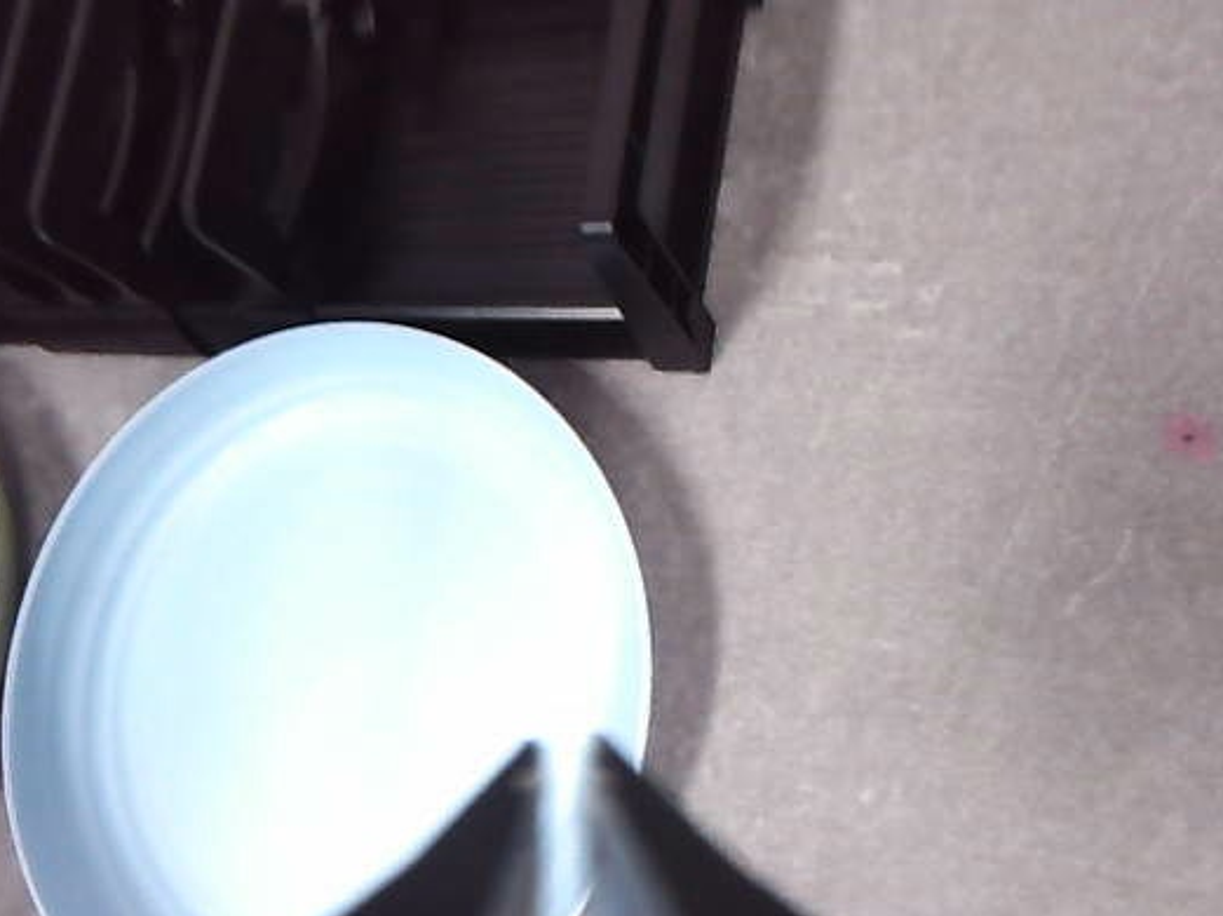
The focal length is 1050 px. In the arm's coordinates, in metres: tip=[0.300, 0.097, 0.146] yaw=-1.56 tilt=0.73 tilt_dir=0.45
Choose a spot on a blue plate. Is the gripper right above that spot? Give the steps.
Blue plate: at (327, 637)
Going straight down, the gripper lands at: (764, 811)
Gap right in the image ≈ -0.128 m
Gap up in the image ≈ 0.051 m
Image right, in the arm's axes = (cos(yaw), sin(yaw)) = (cos(-1.56), sin(-1.56)) = (0.011, -1.000)
Image up, in the arm's axes = (-sin(yaw), cos(yaw)) = (1.000, 0.011)
Move = gap right · image right + gap up · image up = -0.128 · (0.011, -1.000) + 0.051 · (1.000, 0.011) = (0.050, 0.129) m
New position = tip + move = (0.300, 0.097) + (0.050, 0.129) = (0.350, 0.226) m
Length of the move = √(0.050² + 0.129²) = 0.138 m
Lined up (within 0.02 m)? 0.138 ≥ 0.02, so no
